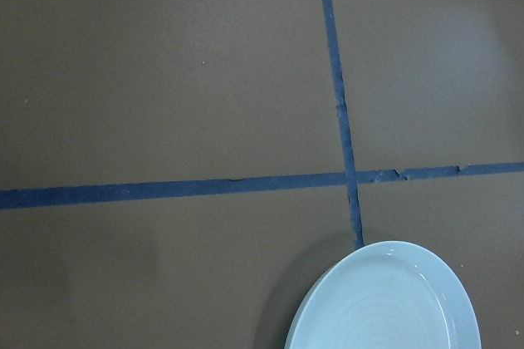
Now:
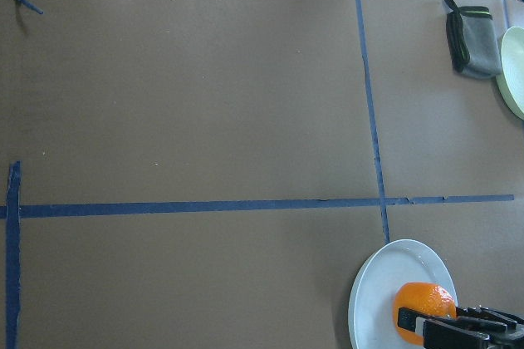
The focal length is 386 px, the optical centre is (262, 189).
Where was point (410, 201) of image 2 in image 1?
[401, 175]
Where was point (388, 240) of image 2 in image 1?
[359, 241]
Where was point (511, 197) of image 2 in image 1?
out of view
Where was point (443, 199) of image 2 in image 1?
[459, 171]
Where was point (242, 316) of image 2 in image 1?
out of view
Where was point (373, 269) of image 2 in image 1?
[329, 293]
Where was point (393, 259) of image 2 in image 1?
[367, 273]
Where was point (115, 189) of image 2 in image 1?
out of view
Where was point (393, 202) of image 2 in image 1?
[370, 178]
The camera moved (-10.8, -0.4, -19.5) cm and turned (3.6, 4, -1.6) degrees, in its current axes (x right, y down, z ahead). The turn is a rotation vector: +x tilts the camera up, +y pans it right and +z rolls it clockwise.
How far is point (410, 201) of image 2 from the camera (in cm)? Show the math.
Same point in image 1: (401, 175)
Lens distortion: small
With the camera's turn undone = (401, 175) rotated by (-3.6, -4, 1.6) degrees = (371, 203)
Parallax in x = 371 − 410 = -39 px
Pixels from centre = 371 − 262 = 109 px
Depth = (focal length × move right − pixels from centre × move ahead) / parallax = (386 × (-10.8) − 109 × (-19.5)) / (-39) = (-4168.8 − (-2125.5)) / (-39) = -2043.3 / (-39) = 52.4 cm
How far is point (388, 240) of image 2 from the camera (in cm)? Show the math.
Same point in image 1: (359, 241)
Lens distortion: small
With the camera's turn undone = (359, 241) rotated by (-3.6, -4, 1.6) degrees = (330, 267)
Parallax in x = 330 − 388 = -58 px
Pixels from centre = 330 − 262 = 68 px
Depth = (focal length × move right − pixels from centre × move ahead) / parallax = (386 × (-10.8) − 68 × (-19.5)) / (-58) = (-4168.8 − (-1326)) / (-58) = -2842.8 / (-58) = 49.0 cm
